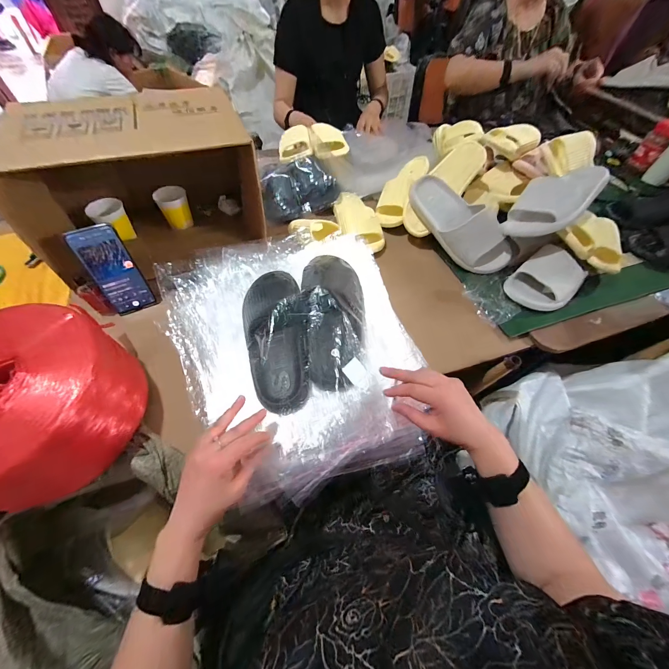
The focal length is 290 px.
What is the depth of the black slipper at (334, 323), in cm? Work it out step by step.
Edge pixels: (328, 255), (340, 391)
Physical size across the view ≈ 23.2 cm
Size in the image = √((340 - 328)² + (391 - 255)²) = 137 px
Distance = focal length × physical size / size in the image = 290 × 23.2 / 137 = 49.1 cm
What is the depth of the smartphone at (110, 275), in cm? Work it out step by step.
Edge pixels: (84, 227), (142, 309)
Physical size across the view ≈ 18.4 cm
Size in the image = √((142 - 84)² + (309 - 227)²) = 100 px
Distance = focal length × physical size / size in the image = 290 × 18.4 / 100 = 53.4 cm
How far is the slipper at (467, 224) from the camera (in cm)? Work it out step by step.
Edge pixels: (424, 176), (500, 270)
Physical size across the view ≈ 27.5 cm
Size in the image = √((500 - 424)² + (270 - 176)²) = 121 px
Distance = focal length × physical size / size in the image = 290 × 27.5 / 121 = 65.9 cm
